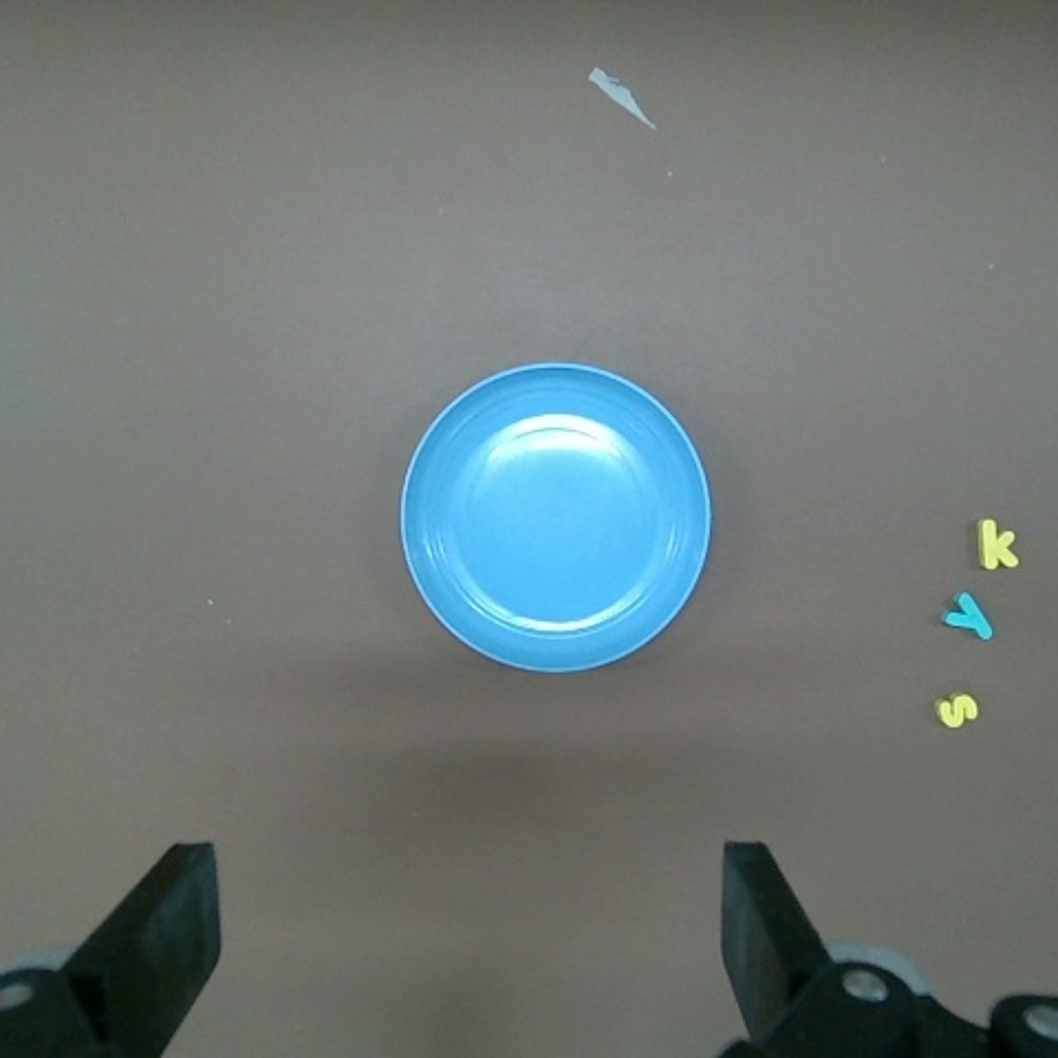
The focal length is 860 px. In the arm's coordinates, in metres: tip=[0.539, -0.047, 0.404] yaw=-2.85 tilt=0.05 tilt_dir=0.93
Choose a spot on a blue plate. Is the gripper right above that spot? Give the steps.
Blue plate: pixel (556, 501)
Going straight down, the gripper lands at: (535, 561)
Gap right in the image ≈ 0.014 m
Gap up in the image ≈ 0.040 m
Image right, in the arm's axes = (cos(yaw), sin(yaw)) = (cos(-2.85), sin(-2.85)) = (-0.958, -0.287)
Image up, in the arm's axes = (-sin(yaw), cos(yaw)) = (0.287, -0.958)
Move = gap right · image right + gap up · image up = 0.014 · (-0.958, -0.287) + 0.040 · (0.287, -0.958) = (-0.002, -0.042) m
New position = tip + move = (0.539, -0.047) + (-0.002, -0.042) = (0.537, -0.089) m
Length of the move = √((-0.002)² + (-0.042)²) = 0.042 m
Lined up (within 0.02 m)? 0.042 ≥ 0.02, so no
